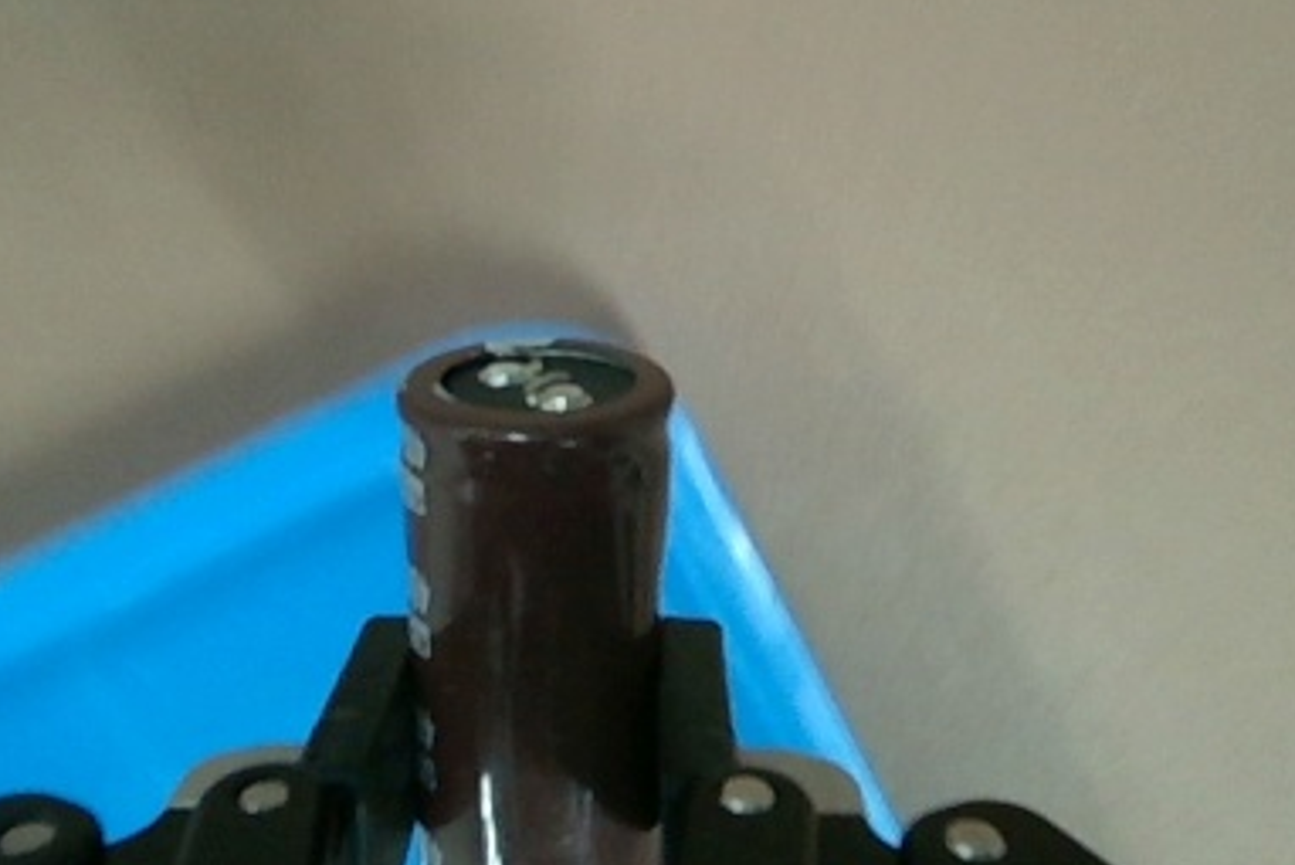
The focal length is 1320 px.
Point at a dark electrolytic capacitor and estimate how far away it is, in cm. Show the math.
Pixel: (537, 442)
Edges: (415, 641), (655, 641)
Size in the image = 655 - 415 = 240 px
Physical size ≈ 2.6 cm
Depth = focal length × physical size / size in the image = 1320 × 2.6 / 240 = 14.3 cm
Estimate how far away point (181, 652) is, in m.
0.28
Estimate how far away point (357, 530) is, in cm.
27.6
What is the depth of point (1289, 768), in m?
0.30
